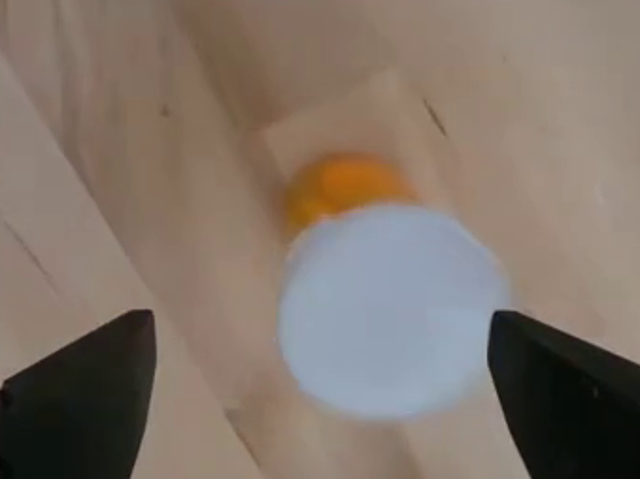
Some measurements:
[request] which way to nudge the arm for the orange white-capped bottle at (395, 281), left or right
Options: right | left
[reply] right
